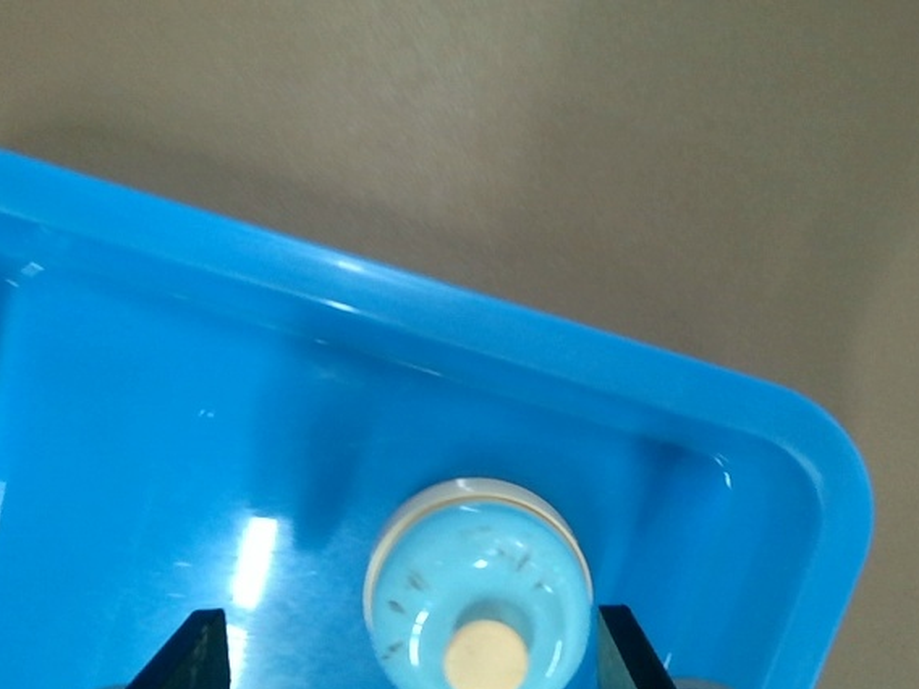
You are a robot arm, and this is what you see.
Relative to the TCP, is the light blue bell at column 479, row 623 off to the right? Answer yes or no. Yes.
